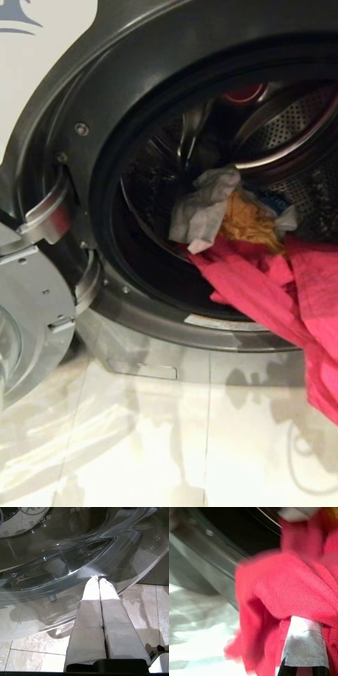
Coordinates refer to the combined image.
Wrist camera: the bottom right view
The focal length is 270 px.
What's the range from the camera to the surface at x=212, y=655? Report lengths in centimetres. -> Roughly 91.1 cm.
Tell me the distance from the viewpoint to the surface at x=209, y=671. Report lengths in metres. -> Roughly 0.889 m.
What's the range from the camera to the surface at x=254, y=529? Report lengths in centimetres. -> Roughly 55.3 cm.
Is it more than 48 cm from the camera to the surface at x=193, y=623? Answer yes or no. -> Yes.
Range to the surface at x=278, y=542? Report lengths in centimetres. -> Roughly 56.3 cm.
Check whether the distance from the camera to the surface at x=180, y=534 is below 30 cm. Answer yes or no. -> No.
